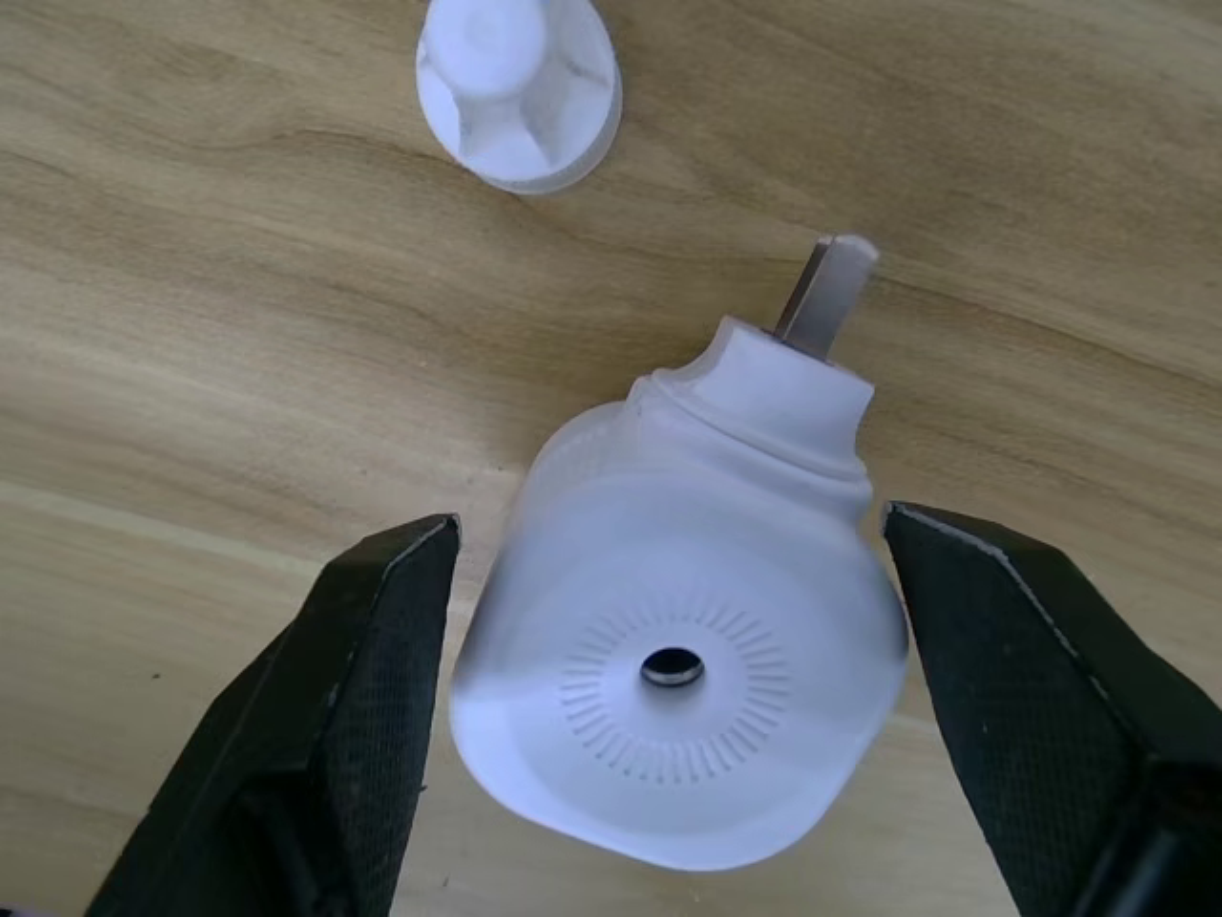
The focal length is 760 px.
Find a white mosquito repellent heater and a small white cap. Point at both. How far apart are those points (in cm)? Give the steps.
White mosquito repellent heater: at (688, 650), depth ≈ 9.1 cm
Small white cap: at (520, 86), depth ≈ 8.5 cm
Gap in the image plane ≈ 6.8 cm
Depth gap = 9.1 − 8.5 = 0.6 cm
Straight-line distance = √(gap in the image plane² + depth gap²) = √(6.8² + 0.6²) = 6.8 cm
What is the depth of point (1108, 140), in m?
0.106
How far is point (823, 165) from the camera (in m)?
0.108
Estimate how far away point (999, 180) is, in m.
0.109
